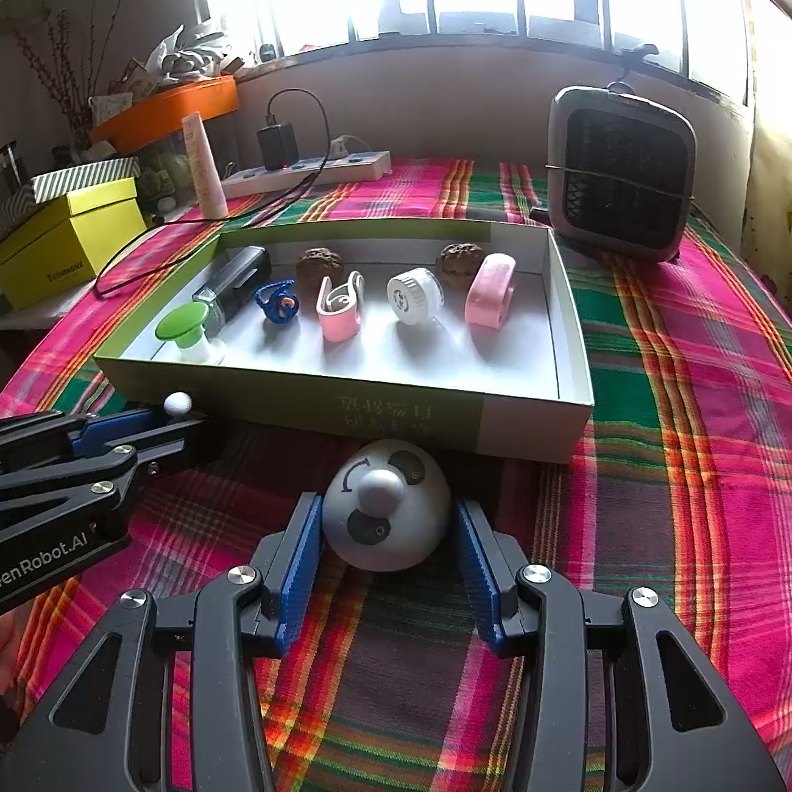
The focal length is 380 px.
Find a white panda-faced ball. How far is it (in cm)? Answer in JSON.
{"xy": [388, 501], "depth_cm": 10.8}
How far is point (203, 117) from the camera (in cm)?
42.0
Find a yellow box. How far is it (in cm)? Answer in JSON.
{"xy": [104, 226], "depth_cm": 36.0}
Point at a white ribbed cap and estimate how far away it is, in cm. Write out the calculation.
Pixel: (415, 295)
Edge pixels: (406, 271), (426, 321)
Size in the image = √((426 - 406)² + (321 - 271)²) = 54 px
Physical size ≈ 2.7 cm
Depth = focal length × physical size / size in the image = 380 × 2.7 / 54 = 19.0 cm
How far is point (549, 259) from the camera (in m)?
0.193
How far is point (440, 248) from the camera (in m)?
0.226
